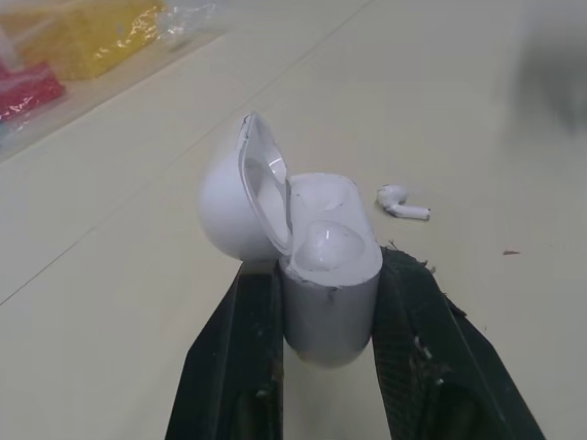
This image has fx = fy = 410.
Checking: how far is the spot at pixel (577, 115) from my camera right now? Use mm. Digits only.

261

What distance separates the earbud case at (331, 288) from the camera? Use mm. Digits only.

72

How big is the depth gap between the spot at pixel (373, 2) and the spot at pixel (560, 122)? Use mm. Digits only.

264

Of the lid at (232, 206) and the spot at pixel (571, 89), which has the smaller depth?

lid at (232, 206)

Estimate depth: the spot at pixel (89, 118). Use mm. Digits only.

376

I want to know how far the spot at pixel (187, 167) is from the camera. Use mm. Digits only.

285

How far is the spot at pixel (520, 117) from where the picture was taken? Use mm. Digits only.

268

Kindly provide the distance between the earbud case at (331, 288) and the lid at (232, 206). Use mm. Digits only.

23

